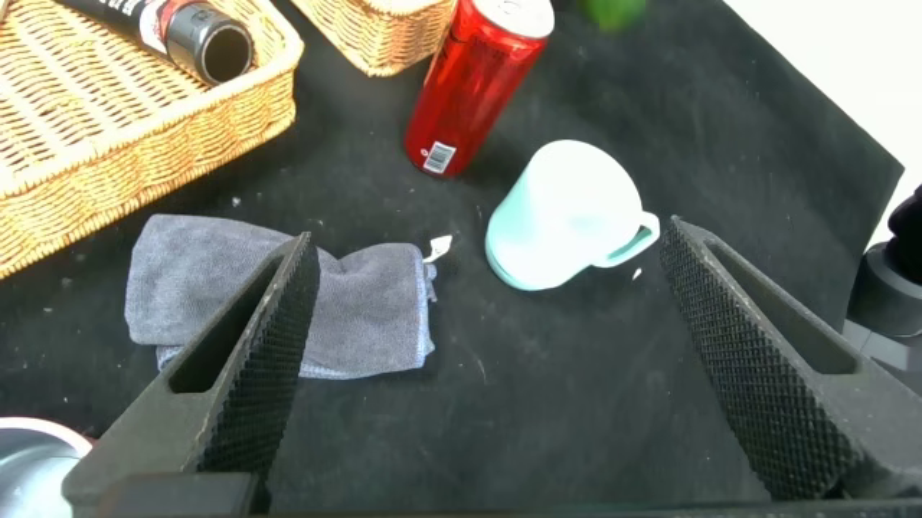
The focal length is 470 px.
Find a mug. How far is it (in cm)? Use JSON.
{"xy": [571, 222], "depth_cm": 28.5}
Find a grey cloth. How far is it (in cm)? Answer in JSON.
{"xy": [196, 253], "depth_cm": 24.2}
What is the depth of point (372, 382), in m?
0.291
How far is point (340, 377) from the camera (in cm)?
28.2
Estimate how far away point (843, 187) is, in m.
0.549
